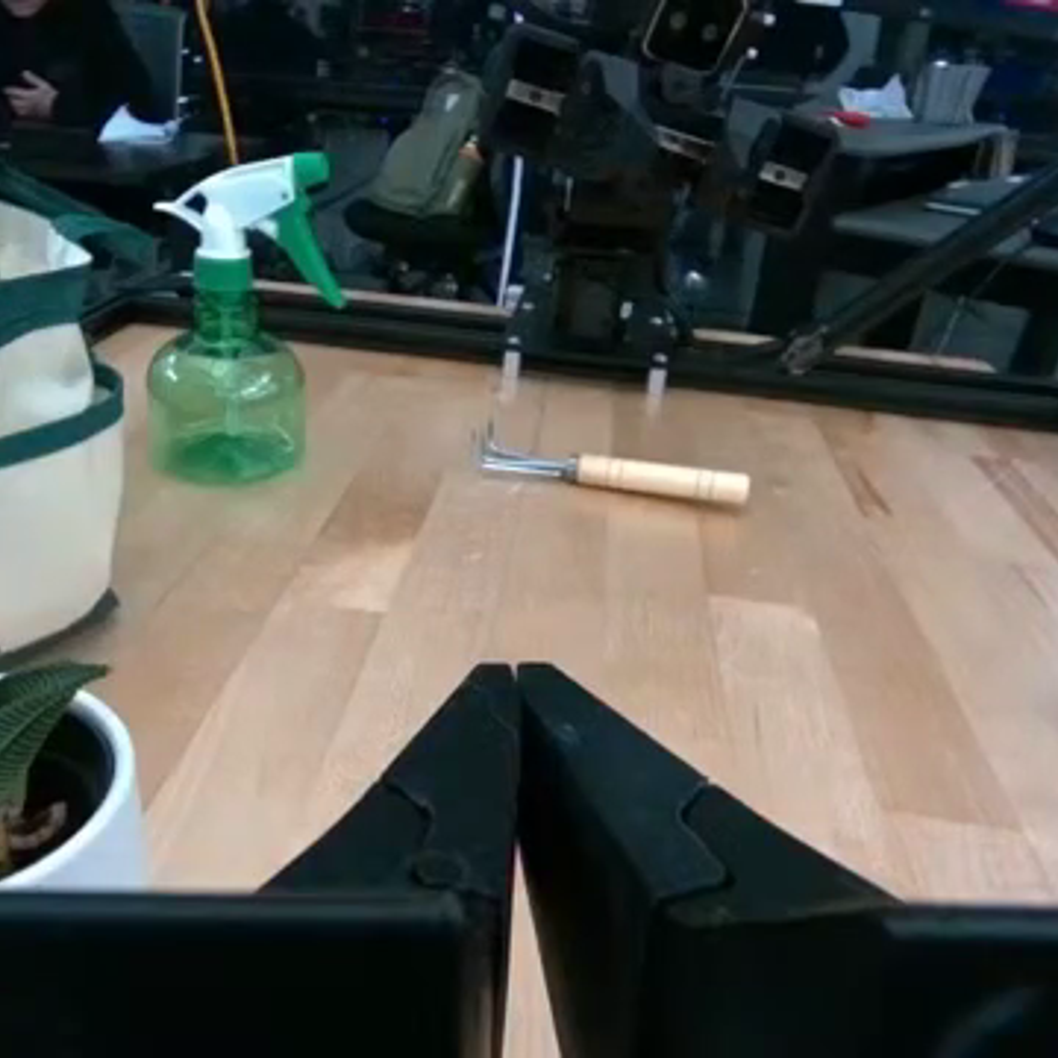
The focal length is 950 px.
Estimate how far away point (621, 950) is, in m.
0.07
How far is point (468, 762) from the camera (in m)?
0.08
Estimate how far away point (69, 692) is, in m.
0.22
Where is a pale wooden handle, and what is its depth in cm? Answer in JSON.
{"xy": [630, 474], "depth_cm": 54.5}
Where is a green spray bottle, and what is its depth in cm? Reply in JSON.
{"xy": [224, 368], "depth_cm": 49.7}
